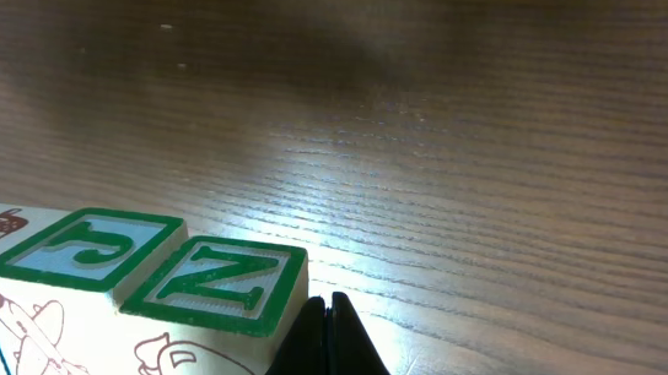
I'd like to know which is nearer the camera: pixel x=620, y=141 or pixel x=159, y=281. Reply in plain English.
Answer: Between pixel x=620, y=141 and pixel x=159, y=281, the one more in the foreground is pixel x=159, y=281.
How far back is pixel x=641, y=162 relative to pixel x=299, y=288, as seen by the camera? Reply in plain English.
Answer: The distance from the camera to pixel x=641, y=162 exceeds that to pixel x=299, y=288 by 5.9 cm.
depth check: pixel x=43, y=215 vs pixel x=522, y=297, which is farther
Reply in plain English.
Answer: Ranking pixel x=43, y=215 and pixel x=522, y=297 by depth, the farther comes out as pixel x=522, y=297.
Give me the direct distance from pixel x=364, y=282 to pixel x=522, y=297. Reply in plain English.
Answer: The actual distance between pixel x=364, y=282 and pixel x=522, y=297 is close to 6.7 cm.
